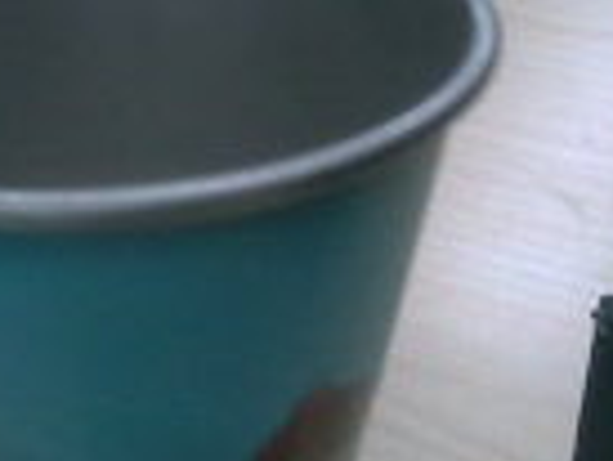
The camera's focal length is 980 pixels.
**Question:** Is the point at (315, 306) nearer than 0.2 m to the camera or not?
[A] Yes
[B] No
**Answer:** A

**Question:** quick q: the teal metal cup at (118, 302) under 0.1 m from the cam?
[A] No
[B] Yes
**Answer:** B

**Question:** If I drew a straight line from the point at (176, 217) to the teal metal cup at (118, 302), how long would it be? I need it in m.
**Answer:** 0.012 m

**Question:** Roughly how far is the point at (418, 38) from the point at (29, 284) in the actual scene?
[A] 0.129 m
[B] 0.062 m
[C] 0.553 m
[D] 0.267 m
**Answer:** B

